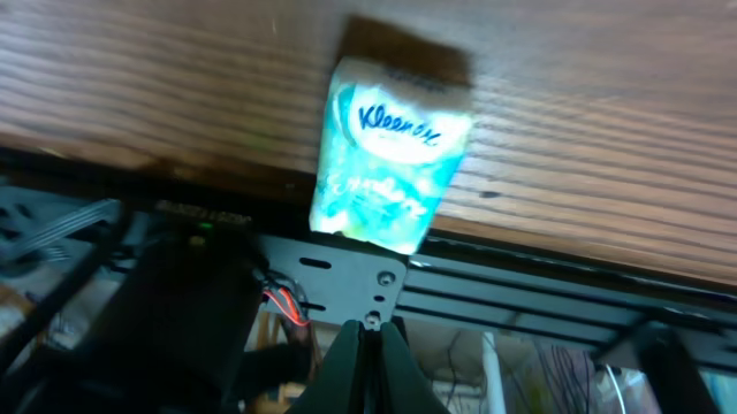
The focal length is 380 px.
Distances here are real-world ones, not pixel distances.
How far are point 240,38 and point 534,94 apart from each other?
11.4 cm

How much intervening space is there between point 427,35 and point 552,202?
3.88 inches

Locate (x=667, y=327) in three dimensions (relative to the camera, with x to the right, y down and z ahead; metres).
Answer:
(0.157, 0.063, 0.195)

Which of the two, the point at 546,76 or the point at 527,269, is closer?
the point at 546,76

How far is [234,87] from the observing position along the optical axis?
155 millimetres

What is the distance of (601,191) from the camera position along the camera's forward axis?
16.7 centimetres

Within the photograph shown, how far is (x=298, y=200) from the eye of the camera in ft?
0.643

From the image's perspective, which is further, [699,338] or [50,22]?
[699,338]

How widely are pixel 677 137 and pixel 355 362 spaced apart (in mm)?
155

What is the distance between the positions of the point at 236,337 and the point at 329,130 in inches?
4.08

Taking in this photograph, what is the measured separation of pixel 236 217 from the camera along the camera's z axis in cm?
17.0

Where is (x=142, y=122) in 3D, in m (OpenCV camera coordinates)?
(-0.106, -0.040, 0.174)

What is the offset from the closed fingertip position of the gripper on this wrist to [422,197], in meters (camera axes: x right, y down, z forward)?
(0.022, -0.038, 0.052)

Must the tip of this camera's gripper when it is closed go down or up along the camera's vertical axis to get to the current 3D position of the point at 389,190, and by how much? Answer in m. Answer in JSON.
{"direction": "up", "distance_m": 0.041}

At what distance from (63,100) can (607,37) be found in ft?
0.740

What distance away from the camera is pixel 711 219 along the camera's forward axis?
0.170 meters

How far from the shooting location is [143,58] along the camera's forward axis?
151 mm

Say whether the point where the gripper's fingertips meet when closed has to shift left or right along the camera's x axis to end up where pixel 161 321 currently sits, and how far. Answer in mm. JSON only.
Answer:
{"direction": "left", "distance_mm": 77}

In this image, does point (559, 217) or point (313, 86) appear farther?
point (559, 217)

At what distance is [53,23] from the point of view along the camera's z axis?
146 millimetres

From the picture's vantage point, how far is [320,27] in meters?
0.134

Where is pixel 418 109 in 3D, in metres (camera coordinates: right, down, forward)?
(0.016, -0.033, 0.126)

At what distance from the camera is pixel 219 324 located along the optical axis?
159 mm

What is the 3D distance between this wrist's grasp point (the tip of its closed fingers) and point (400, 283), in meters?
0.088

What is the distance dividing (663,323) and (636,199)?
0.258 ft
